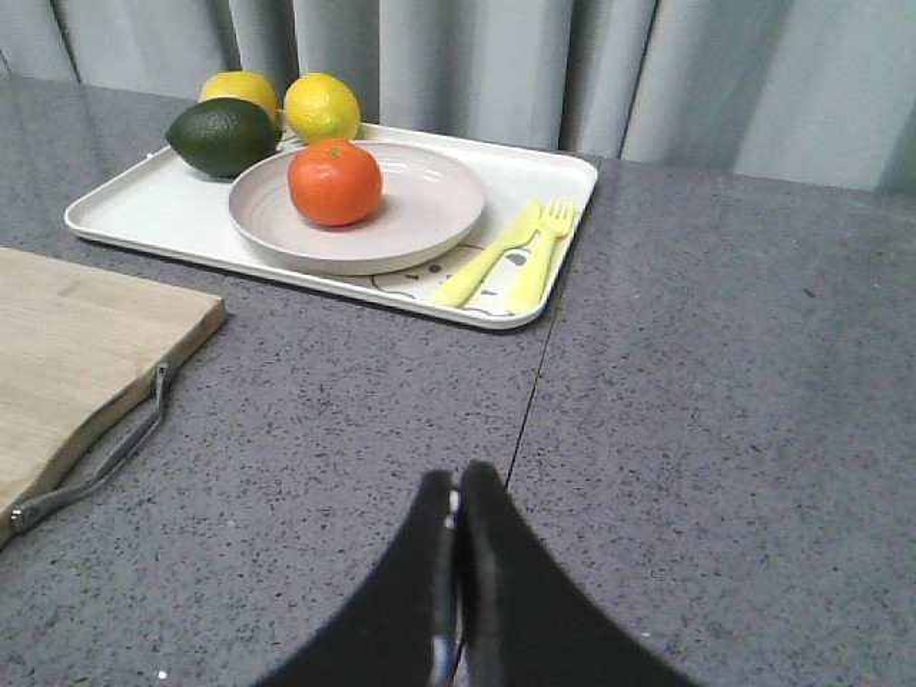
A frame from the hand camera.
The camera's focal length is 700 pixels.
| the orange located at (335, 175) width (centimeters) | 7.0 |
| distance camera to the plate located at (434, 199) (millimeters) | 590 |
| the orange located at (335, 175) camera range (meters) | 0.518 |
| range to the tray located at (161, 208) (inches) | 22.6 |
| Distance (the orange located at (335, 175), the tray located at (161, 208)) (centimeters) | 16.1 |
